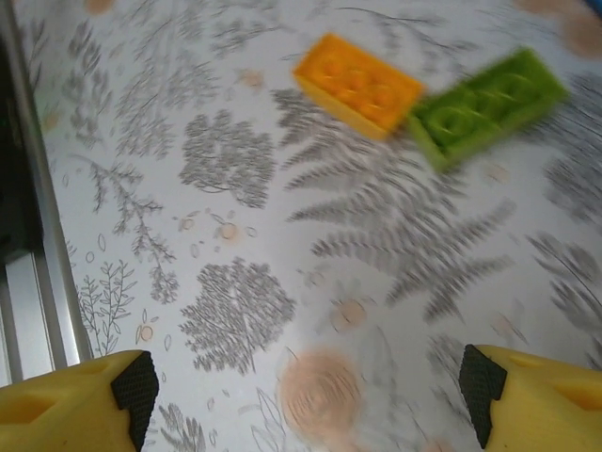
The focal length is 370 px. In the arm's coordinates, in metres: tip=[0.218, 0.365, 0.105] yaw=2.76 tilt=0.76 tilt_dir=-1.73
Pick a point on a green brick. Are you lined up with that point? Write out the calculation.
Green brick: at (489, 102)
Spot straight below the gripper: (344, 352)
Offset right in the image ≈ 0.076 m
Offset up in the image ≈ 0.111 m
Image right, in the arm's axes = (cos(yaw), sin(yaw)) = (cos(2.76), sin(2.76)) = (-0.928, 0.372)
Image up, in the arm's axes = (-sin(yaw), cos(yaw)) = (-0.372, -0.928)
Move = offset right × image right + offset up × image up = 0.076 × (-0.928, 0.372) + 0.111 × (-0.372, -0.928) = (-0.112, -0.075) m
New position = tip + move = (0.218, 0.365) + (-0.112, -0.075) = (0.106, 0.290) m
Distance to move = √((-0.112)² + (-0.075)²) = 0.135 m
Lined up (within 0.02 m)? 0.135 ≥ 0.02, so no
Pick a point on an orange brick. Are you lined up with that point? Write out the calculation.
Orange brick: at (357, 85)
Spot straight below the gripper: (344, 352)
Offset right in the image ≈ 0.016 m
Offset up in the image ≈ 0.130 m
Image right, in the arm's axes = (cos(yaw), sin(yaw)) = (cos(2.76), sin(2.76)) = (-0.928, 0.372)
Image up, in the arm's axes = (-sin(yaw), cos(yaw)) = (-0.372, -0.928)
Move = offset right × image right + offset up × image up = 0.016 × (-0.928, 0.372) + 0.130 × (-0.372, -0.928) = (-0.063, -0.115) m
New position = tip + move = (0.218, 0.365) + (-0.063, -0.115) = (0.155, 0.250) m
Distance to move = √((-0.063)² + (-0.115)²) = 0.131 m
Lined up (within 0.02 m)? 0.131 ≥ 0.02, so no
